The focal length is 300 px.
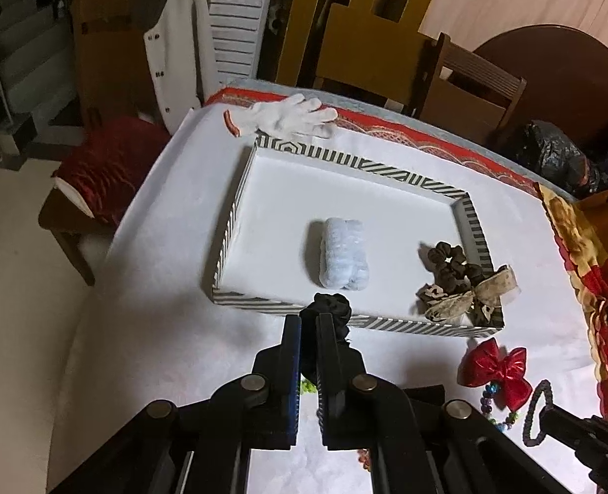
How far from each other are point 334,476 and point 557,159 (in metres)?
1.084

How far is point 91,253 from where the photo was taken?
0.921 m

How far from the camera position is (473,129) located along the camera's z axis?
0.916 m

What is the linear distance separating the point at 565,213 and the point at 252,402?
2.810ft

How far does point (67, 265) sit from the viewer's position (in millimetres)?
950

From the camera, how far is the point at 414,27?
761 mm

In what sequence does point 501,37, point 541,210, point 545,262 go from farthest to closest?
point 501,37, point 541,210, point 545,262

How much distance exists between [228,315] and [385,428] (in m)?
0.239

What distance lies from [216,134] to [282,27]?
836 millimetres

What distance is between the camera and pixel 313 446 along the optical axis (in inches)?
8.91

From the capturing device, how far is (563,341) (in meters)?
0.352

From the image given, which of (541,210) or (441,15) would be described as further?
(441,15)

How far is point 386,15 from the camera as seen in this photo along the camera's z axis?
0.802 m

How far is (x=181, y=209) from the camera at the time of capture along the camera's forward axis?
335mm

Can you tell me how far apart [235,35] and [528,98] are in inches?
43.38

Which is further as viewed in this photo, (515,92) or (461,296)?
(515,92)

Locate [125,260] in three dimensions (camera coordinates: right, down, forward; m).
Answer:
(-0.191, 0.014, 0.285)

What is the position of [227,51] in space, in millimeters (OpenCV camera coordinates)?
(-276, -693, 888)

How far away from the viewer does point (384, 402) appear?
0.227ft

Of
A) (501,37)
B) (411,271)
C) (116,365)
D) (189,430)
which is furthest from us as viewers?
(501,37)

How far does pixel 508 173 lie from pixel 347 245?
0.556 m

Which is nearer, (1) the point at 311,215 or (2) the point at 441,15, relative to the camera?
(1) the point at 311,215

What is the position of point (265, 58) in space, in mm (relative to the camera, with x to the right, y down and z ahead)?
(-156, -749, 1032)
